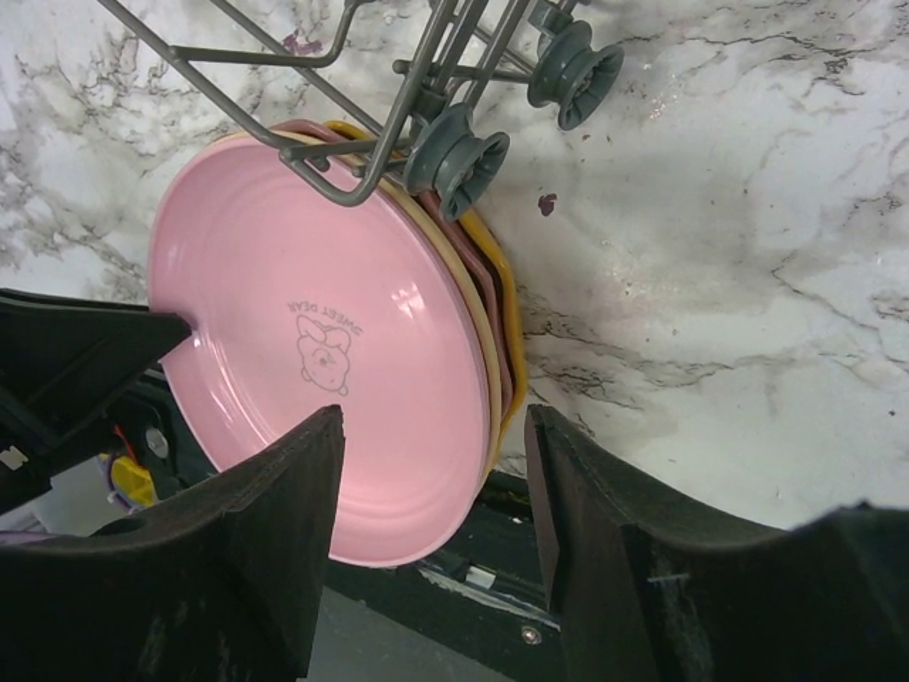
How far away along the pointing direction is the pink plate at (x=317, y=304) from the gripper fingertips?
It's 3.9in.
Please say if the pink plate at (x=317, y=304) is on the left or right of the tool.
For the pink plate at (x=317, y=304), it's left.
